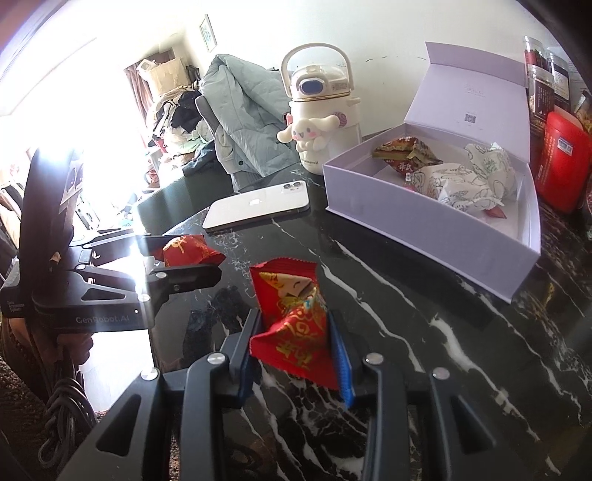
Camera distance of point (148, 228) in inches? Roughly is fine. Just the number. 36
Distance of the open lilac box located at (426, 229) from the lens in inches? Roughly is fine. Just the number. 7
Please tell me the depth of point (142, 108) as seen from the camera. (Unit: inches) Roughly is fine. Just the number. 86
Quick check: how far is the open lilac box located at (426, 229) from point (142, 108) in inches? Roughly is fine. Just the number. 145
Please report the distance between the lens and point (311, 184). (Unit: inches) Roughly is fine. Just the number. 13
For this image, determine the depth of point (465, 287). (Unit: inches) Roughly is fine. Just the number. 6
